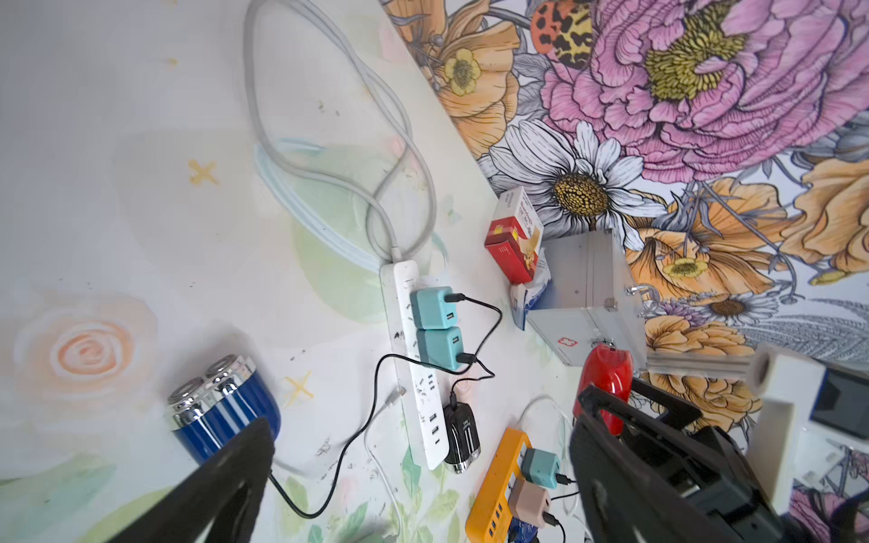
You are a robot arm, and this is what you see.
TCP to the white power strip along tool axis ... 24 cm.
the white power strip left or right of hand ... Left.
TCP lateral offset to the teal plug-in adapter at [436, 315] ... Right 1 cm.
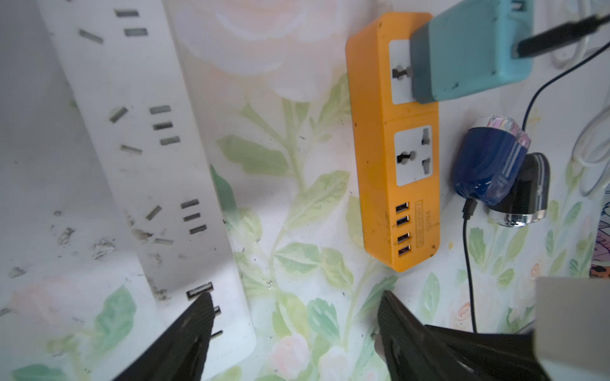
TCP to the orange plastic power strip at [401, 209] along tool axis ... 7 cm.
the white power strip at [113, 41] left or right of hand ... Left.
TCP lateral offset to the orange plastic power strip at [401, 209] ... Right 7 cm.
